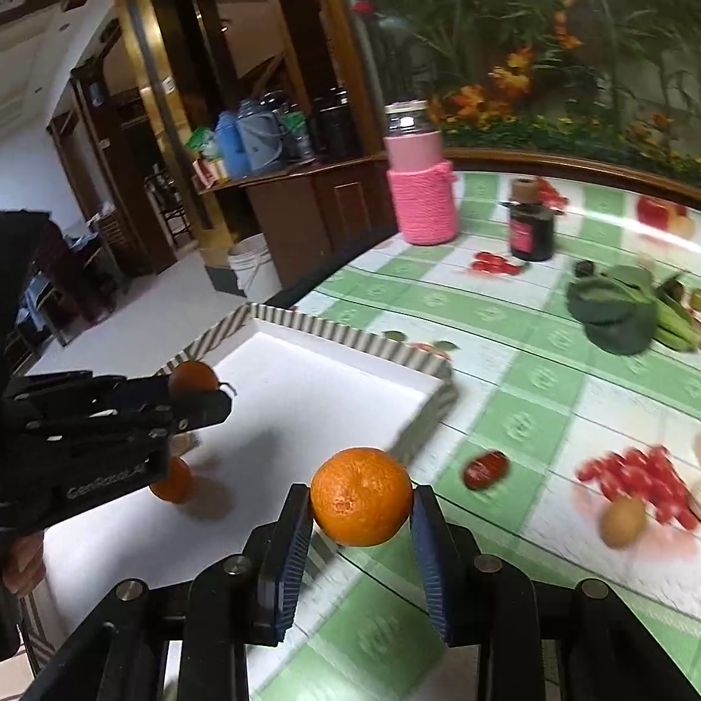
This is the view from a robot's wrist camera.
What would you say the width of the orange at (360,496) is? 3.1 centimetres
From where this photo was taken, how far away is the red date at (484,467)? 19.3 centimetres
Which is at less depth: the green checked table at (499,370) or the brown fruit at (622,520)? The brown fruit
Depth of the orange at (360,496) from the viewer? 10.6 centimetres
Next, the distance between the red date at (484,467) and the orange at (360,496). 11.2 centimetres
